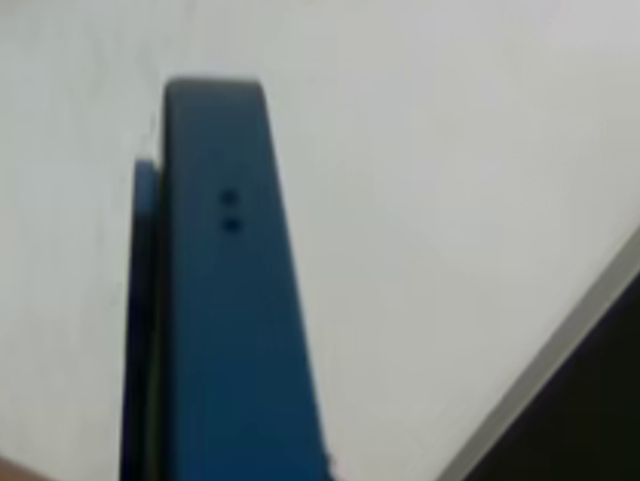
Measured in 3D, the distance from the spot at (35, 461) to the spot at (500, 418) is 51.3 centimetres.
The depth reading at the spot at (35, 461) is 92.7 centimetres.
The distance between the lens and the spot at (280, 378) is 8.7 centimetres.
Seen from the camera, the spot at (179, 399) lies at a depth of 8.3 centimetres.
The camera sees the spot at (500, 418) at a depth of 58.5 centimetres.
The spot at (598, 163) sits 40.7 centimetres from the camera.
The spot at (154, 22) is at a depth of 41.9 centimetres.
